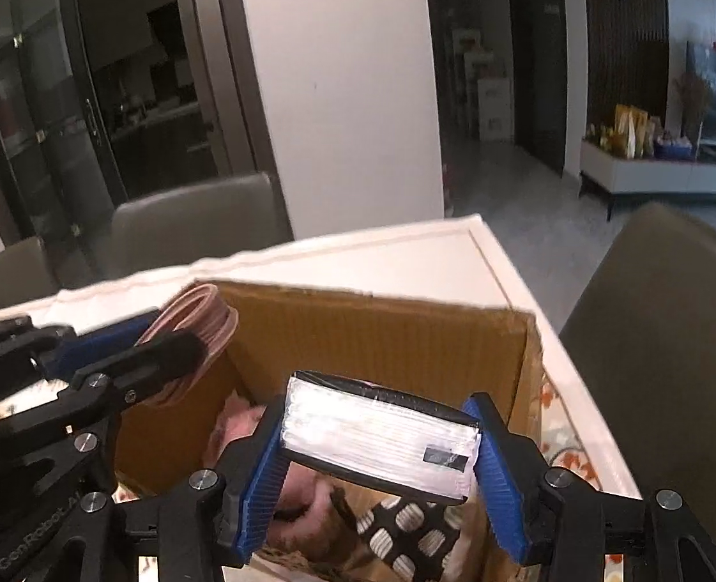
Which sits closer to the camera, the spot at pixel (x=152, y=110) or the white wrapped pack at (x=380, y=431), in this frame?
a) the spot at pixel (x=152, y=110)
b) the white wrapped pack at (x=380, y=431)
b)
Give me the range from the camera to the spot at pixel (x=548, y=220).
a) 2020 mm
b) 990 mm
a)
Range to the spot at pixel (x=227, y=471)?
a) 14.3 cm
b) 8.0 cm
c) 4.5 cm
b)
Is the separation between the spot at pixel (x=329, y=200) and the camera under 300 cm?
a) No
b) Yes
b)
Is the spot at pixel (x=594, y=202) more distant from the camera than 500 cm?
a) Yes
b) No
b)
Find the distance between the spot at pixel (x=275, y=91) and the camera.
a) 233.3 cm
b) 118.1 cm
b)
